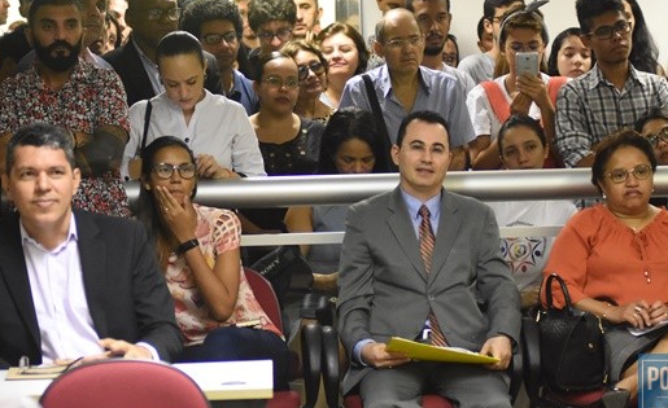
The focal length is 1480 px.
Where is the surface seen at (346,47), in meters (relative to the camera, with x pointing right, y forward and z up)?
(0.06, 7.34, 0.78)

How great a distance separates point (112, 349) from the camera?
15.1ft

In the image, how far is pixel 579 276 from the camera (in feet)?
17.9

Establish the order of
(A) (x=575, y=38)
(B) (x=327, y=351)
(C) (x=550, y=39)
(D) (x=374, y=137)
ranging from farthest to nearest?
(C) (x=550, y=39)
(A) (x=575, y=38)
(D) (x=374, y=137)
(B) (x=327, y=351)

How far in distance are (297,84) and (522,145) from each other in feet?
3.41

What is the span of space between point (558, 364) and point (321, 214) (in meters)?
1.35

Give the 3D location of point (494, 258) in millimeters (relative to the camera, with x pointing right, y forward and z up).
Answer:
(583, 5368, -197)

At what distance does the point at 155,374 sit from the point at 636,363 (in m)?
2.15

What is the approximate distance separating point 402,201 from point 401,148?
0.22m

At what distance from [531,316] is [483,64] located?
2.79 m

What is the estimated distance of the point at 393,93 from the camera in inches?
254

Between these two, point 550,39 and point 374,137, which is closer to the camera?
point 374,137

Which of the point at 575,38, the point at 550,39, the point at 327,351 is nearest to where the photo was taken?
the point at 327,351

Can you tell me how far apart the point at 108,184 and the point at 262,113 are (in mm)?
1174

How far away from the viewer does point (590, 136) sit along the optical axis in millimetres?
6269

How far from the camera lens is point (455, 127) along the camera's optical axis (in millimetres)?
6445

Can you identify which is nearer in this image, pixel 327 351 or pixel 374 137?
pixel 327 351

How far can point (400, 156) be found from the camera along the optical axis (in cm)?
548

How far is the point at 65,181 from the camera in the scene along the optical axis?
187 inches

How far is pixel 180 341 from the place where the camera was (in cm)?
490

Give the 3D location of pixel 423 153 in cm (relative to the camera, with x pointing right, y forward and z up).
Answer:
(33, 539, 18)

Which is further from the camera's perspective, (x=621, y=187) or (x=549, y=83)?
(x=549, y=83)

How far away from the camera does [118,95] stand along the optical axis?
5.60 m
